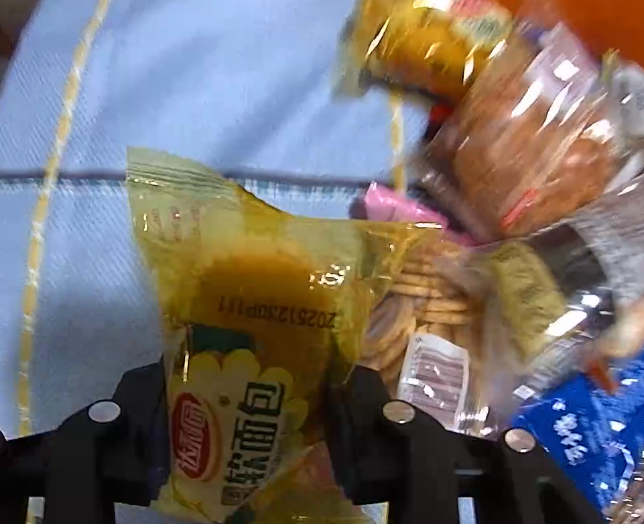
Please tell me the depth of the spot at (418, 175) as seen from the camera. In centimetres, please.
17.9 centimeters.

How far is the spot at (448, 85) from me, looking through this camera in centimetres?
16.4 centimeters.

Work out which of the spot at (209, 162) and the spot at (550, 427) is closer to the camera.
The spot at (550, 427).

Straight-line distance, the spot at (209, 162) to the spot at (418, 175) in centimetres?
9.2 centimeters.

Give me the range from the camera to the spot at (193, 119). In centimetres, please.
16.9 centimeters.

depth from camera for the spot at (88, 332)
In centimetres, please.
14.8 centimeters.

